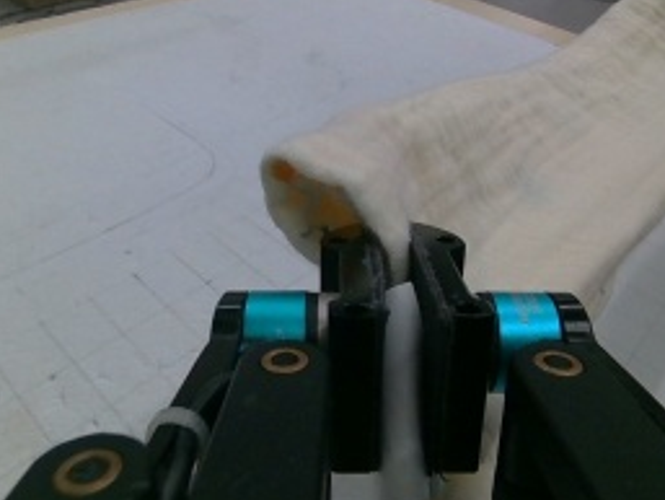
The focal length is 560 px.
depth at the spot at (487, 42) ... 466 millimeters
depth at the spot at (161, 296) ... 224 millimeters
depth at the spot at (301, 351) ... 74 millimeters
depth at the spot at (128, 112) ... 329 millimeters
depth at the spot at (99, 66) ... 372 millimeters
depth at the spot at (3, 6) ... 2002 millimeters
